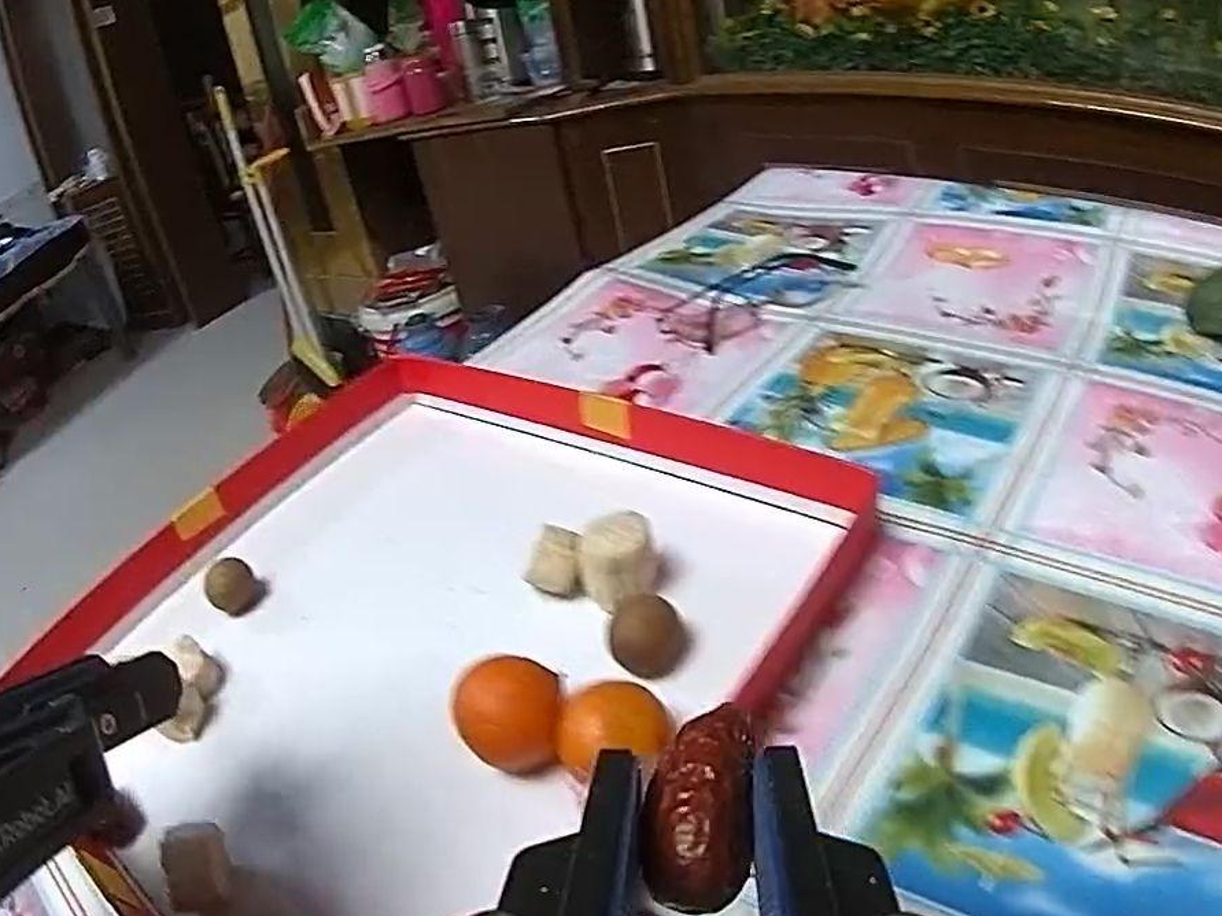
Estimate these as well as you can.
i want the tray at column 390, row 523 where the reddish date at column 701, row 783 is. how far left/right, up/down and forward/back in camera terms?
12.6 cm to the right, 4.7 cm down and 22.8 cm back
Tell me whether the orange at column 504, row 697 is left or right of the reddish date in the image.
left
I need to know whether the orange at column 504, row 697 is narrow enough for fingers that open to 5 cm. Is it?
yes
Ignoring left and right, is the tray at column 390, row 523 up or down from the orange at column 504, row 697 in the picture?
up
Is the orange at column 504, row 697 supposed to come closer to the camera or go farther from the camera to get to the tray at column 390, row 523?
farther
